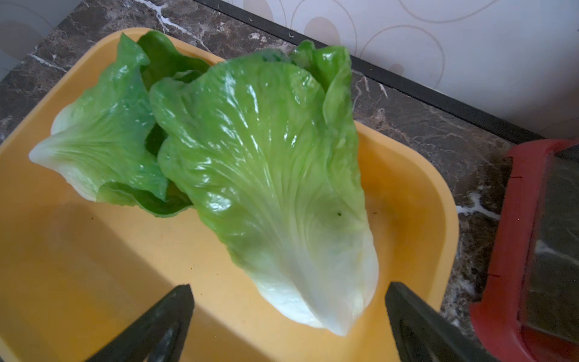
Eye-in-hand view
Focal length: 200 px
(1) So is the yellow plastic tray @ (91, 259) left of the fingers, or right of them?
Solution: left
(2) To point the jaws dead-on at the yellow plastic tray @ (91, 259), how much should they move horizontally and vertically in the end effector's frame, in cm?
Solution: left: 20.9, then down: 7.7
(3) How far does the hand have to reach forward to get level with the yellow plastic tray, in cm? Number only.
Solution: 9.1
